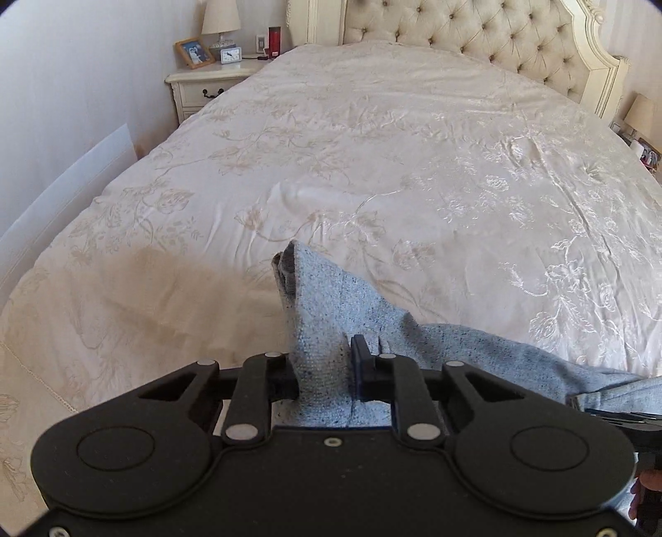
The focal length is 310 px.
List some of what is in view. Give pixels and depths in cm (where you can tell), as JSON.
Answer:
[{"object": "bedspread", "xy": [413, 165], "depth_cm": 51.3}, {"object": "tufted headboard", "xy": [475, 37], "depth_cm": 110.1}, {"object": "pants", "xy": [326, 298]}, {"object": "nightstand", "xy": [206, 86], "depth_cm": 125.1}]

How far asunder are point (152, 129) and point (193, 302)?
4.815ft

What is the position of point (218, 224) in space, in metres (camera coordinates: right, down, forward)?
(-0.150, -0.057, 0.375)

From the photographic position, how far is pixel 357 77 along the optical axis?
90.4 cm

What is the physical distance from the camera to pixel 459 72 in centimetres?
101.9

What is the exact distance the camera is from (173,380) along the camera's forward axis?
0.258ft

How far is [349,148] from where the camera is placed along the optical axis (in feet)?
1.75

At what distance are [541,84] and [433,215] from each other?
1349 mm

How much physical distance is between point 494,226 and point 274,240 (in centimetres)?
31.9

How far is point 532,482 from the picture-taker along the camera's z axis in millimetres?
37

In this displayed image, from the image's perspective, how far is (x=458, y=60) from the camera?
1094 mm

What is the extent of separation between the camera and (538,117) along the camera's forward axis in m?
0.89

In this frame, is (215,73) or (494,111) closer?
(494,111)

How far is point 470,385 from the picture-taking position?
0.08 m

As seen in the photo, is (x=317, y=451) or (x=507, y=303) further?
(x=507, y=303)

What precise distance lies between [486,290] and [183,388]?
343 mm

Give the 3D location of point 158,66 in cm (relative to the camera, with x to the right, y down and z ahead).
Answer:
(-89.6, -102.2, 111.1)

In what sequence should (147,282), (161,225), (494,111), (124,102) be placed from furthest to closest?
(124,102)
(494,111)
(161,225)
(147,282)
